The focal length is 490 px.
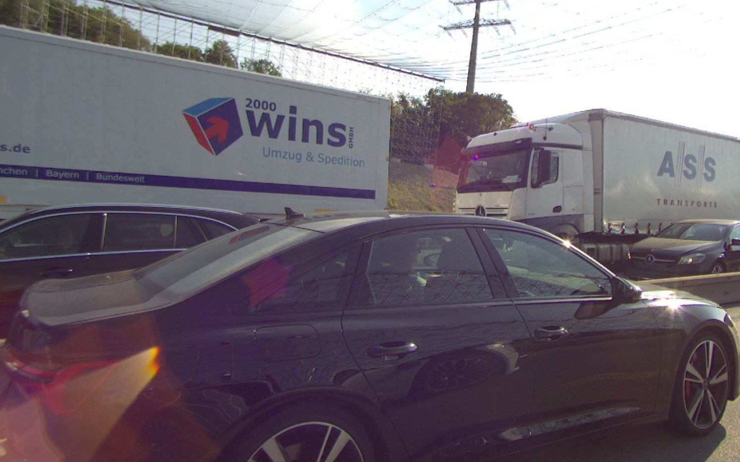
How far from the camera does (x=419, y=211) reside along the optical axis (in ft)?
249

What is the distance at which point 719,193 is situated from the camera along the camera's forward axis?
15319 millimetres

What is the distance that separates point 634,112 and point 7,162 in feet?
44.4

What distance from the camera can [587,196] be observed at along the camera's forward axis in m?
11.9

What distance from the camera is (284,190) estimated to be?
27.9ft

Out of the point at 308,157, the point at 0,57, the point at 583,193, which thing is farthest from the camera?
the point at 583,193

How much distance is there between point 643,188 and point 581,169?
2.63 meters

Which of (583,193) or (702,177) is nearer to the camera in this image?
(583,193)

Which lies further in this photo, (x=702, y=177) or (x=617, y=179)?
(x=702, y=177)

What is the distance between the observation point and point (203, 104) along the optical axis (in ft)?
25.4

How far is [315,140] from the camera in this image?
8755mm

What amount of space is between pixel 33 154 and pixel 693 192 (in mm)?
16157

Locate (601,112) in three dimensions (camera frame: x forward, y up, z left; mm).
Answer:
(11981, 2853, -5778)

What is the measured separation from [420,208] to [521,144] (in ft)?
217

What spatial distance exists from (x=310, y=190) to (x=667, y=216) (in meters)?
10.7

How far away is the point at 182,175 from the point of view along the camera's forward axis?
772cm

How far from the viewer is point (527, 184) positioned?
35.7 feet

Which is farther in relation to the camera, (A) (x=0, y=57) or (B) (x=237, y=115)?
(B) (x=237, y=115)

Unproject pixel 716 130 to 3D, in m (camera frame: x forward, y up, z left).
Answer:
(15.20, 3.08, -11.06)

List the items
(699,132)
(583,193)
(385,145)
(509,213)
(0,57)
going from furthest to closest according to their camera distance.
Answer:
1. (699,132)
2. (583,193)
3. (509,213)
4. (385,145)
5. (0,57)

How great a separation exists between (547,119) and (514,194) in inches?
95.6

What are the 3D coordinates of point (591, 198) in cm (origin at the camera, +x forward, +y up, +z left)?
(1217, 78, -559)

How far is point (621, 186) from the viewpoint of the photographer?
12490 mm
